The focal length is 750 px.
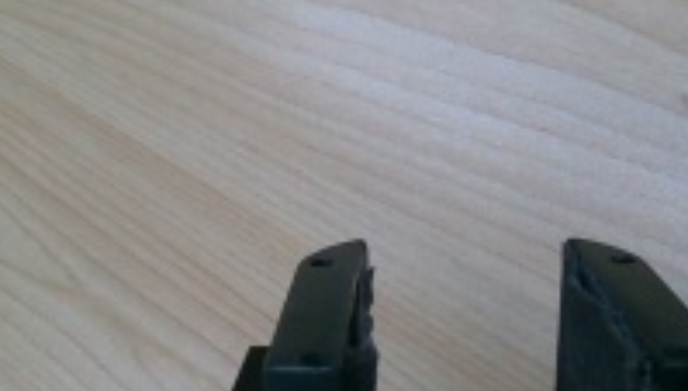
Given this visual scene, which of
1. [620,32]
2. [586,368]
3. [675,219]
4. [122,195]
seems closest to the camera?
[586,368]

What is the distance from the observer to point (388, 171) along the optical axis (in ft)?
0.55

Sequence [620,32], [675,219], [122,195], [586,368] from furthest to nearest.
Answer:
[122,195] → [620,32] → [675,219] → [586,368]

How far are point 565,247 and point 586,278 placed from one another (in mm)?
11

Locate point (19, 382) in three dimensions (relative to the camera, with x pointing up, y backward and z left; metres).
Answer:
(-0.043, -0.175, 0.074)

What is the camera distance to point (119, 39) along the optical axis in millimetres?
210

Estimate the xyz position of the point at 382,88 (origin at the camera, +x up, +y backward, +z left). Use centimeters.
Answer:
(2.5, -17.8, -0.9)

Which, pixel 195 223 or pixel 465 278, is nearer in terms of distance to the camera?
pixel 465 278

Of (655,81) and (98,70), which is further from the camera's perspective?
(98,70)

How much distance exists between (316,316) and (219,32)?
5.21 inches

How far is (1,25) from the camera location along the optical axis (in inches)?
8.89

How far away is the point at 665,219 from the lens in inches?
5.73

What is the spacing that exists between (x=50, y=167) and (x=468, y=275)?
0.370 feet

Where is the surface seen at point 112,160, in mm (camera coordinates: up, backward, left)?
(8, -194, 57)

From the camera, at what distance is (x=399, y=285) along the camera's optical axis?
15.7 centimetres

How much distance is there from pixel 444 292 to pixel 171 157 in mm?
78

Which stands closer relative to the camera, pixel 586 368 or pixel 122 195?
pixel 586 368

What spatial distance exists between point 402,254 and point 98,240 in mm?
76

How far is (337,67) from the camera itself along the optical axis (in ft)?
0.61

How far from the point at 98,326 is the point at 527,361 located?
0.320ft

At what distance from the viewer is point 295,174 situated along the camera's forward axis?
0.18 m

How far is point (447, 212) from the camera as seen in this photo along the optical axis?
6.32 inches

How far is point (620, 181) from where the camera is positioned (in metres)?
0.15
